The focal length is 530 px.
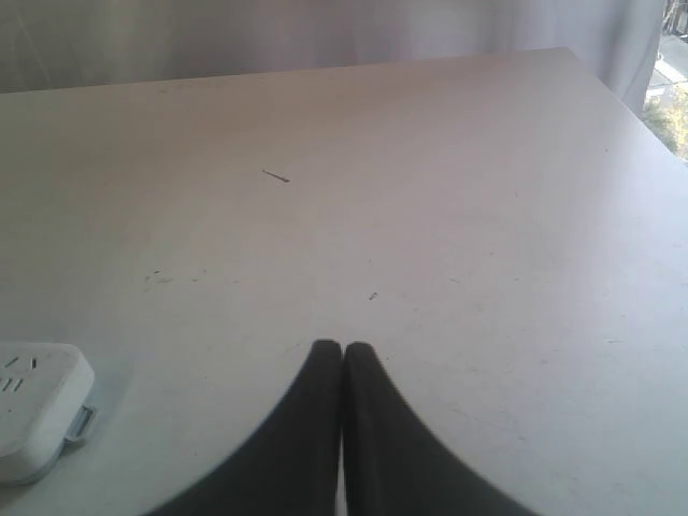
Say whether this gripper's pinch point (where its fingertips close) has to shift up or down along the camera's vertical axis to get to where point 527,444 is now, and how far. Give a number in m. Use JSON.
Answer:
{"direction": "down", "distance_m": 0.066}

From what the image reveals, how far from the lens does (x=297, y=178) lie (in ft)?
1.49

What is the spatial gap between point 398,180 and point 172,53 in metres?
0.38

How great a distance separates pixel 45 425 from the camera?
0.24 m

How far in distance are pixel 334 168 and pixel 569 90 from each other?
25.6 centimetres

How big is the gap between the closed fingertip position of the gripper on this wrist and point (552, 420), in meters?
0.18

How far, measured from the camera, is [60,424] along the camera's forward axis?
256mm

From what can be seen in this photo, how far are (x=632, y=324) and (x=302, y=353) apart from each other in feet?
0.61

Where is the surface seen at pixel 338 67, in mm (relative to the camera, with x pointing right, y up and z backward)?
(-6, 210, -668)

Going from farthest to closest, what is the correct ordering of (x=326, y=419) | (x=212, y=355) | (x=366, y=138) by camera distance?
(x=366, y=138) → (x=212, y=355) → (x=326, y=419)

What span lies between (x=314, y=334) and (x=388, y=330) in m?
0.04

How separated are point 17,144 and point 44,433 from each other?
417mm

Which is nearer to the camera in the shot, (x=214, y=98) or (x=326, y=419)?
(x=326, y=419)

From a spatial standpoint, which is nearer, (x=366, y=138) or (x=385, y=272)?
(x=385, y=272)

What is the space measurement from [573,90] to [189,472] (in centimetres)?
48.2

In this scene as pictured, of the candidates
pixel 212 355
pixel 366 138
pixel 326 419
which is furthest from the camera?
pixel 366 138

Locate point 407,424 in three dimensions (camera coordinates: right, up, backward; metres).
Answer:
(0.010, -0.030, -0.085)

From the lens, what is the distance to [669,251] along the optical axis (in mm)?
340

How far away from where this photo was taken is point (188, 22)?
0.64m

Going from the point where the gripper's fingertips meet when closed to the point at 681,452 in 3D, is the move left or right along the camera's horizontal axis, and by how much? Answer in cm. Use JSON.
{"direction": "right", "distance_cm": 15.2}

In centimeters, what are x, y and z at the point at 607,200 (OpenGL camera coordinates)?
(19.2, 2.4, -38.7)

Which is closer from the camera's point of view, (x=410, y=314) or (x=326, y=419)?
(x=326, y=419)

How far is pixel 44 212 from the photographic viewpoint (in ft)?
1.49

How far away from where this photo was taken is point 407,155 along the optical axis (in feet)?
1.53

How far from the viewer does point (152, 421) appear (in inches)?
11.02

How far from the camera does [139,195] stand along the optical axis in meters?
0.46

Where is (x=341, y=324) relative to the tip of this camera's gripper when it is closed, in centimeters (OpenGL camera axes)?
(0.0, -2.2, -19.9)
